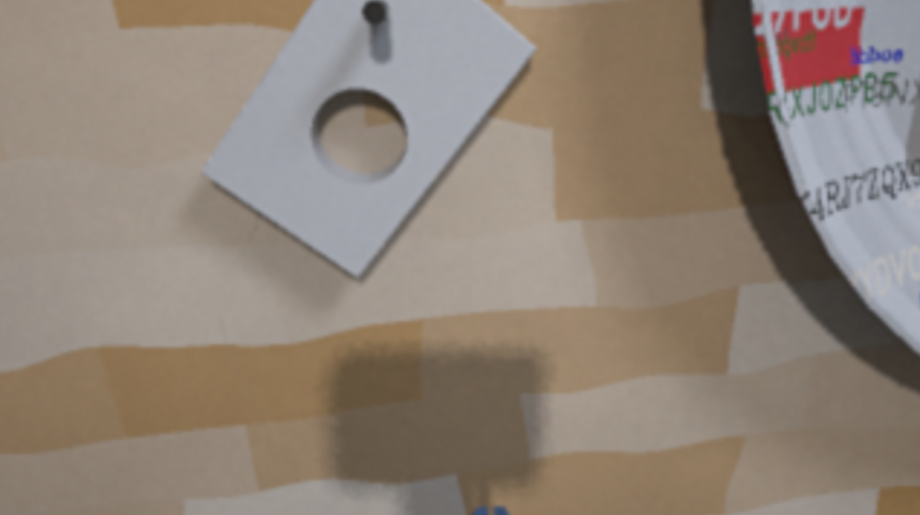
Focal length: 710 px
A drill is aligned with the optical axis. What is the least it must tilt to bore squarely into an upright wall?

around 70°

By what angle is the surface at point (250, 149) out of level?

around 0°

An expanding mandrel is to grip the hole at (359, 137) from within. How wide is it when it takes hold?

around 0.8 inches

